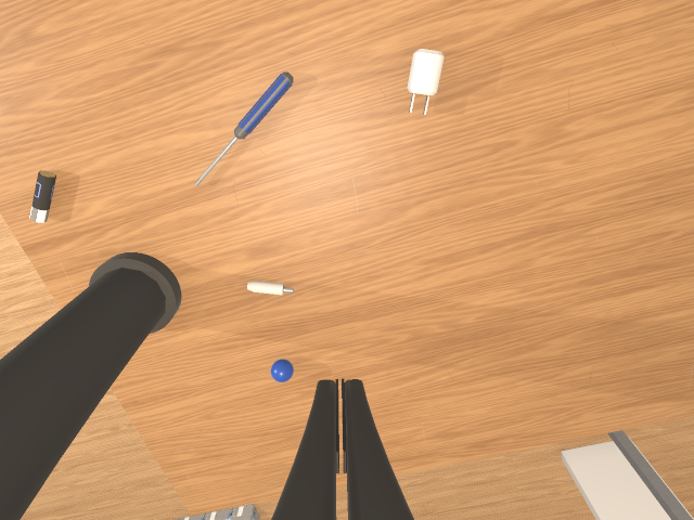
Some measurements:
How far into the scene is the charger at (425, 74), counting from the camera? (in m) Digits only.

0.345

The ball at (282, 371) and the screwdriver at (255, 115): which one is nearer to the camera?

screwdriver

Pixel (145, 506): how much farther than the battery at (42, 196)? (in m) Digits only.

1.352

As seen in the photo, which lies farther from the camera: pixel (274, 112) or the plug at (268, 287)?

plug at (268, 287)

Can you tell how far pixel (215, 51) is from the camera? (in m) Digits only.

0.362

